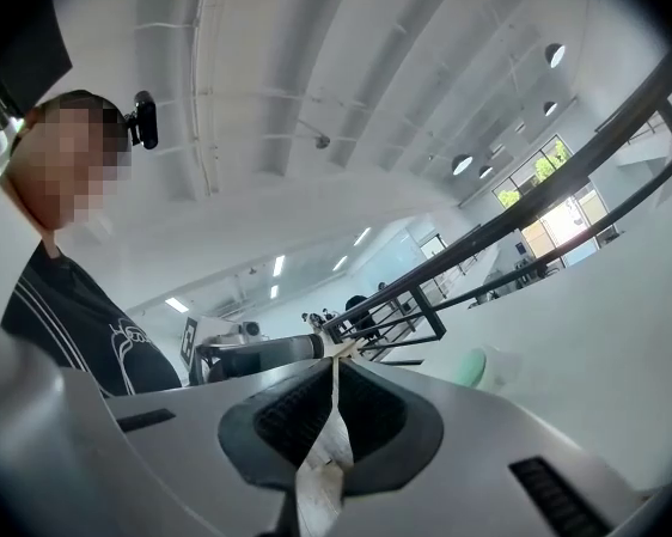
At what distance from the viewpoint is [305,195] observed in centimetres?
326.3

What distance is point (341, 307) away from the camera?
285.00 inches

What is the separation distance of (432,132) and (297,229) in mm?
4473

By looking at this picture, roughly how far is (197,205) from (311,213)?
1.901m

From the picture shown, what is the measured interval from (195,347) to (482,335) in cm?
67.3

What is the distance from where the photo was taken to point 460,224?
6144 mm

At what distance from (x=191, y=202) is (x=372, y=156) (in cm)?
412.1

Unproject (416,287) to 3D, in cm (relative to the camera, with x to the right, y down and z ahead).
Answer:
(49.2, 11.5, 104.2)

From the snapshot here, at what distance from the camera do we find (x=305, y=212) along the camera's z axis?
314.9cm

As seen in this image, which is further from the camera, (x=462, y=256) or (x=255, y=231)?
(x=255, y=231)

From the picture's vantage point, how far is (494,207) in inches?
220.91

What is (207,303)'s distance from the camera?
5.385m

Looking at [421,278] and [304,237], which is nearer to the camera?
[421,278]

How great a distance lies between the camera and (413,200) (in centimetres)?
484.8

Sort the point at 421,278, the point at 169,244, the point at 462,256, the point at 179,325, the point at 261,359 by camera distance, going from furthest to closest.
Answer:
the point at 179,325 > the point at 169,244 > the point at 421,278 > the point at 462,256 > the point at 261,359

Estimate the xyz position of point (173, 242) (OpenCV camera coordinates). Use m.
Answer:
(-2.288, -0.386, 2.039)

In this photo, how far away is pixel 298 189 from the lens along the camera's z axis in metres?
3.236

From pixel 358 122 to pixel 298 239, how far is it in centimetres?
268.7

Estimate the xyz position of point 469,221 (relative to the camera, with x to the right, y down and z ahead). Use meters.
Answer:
(5.470, -1.947, 6.337)

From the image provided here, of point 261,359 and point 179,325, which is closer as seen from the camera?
point 261,359

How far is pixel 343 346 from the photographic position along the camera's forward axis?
67.89 inches

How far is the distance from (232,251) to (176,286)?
2.988 ft

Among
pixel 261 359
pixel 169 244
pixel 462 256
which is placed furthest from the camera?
pixel 169 244
